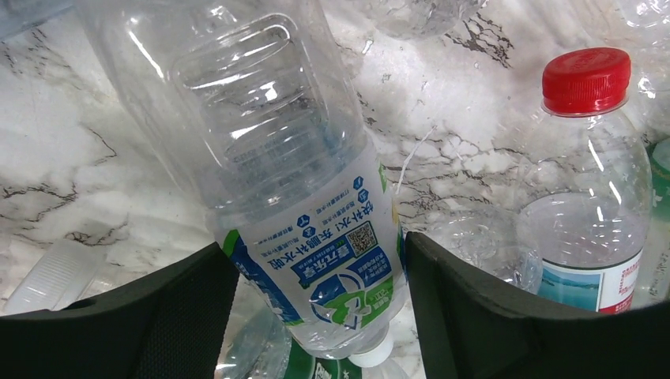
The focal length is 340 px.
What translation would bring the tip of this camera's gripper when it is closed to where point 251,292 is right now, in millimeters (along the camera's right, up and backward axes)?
(-44, -40, -53)

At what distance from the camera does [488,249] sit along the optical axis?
23.6 cm

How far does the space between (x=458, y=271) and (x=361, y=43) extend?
10.7cm

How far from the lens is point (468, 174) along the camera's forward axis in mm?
202

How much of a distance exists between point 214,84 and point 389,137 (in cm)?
8.9

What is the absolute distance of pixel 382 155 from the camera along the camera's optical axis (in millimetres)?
181

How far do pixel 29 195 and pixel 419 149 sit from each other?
0.18 m

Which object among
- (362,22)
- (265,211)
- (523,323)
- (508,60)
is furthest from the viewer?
(508,60)

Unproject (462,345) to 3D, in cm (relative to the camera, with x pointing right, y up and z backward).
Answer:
(2.7, -3.3, -7.5)

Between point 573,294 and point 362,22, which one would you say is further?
point 573,294

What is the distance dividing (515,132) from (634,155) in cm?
7.8

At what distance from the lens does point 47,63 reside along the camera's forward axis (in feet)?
0.41

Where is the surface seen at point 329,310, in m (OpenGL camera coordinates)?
(-0.003, -0.043, -0.125)

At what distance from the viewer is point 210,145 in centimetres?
13.4

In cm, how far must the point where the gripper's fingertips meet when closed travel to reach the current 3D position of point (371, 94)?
7.1

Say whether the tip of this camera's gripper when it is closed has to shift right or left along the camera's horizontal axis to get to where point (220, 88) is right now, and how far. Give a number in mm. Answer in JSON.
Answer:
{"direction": "left", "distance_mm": 38}

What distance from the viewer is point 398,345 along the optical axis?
266 mm

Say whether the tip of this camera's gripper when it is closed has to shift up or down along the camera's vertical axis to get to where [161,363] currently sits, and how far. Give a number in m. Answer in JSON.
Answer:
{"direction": "down", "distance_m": 0.021}

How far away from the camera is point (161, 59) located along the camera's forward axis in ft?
0.42

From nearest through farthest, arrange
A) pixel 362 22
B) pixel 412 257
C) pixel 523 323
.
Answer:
pixel 523 323 → pixel 412 257 → pixel 362 22

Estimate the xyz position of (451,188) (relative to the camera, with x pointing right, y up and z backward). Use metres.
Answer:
(0.068, 0.003, -0.204)

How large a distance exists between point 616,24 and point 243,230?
21.7 cm

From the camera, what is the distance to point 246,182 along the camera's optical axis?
0.11m

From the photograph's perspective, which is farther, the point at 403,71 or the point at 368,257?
the point at 403,71

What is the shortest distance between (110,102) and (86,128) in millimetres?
15

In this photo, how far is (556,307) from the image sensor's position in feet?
0.22

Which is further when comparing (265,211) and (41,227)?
(41,227)
